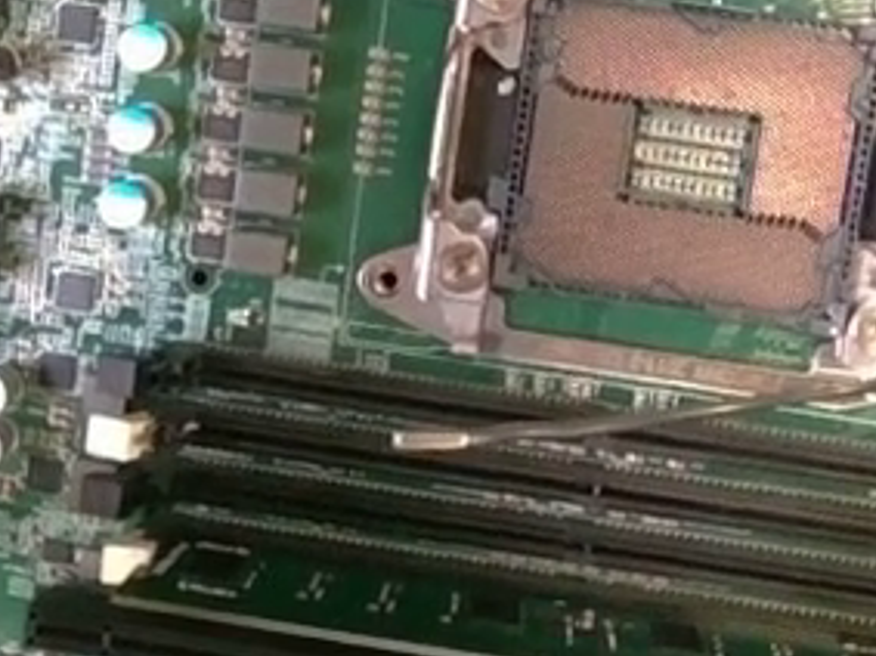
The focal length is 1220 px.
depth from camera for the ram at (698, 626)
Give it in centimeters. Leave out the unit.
20.6
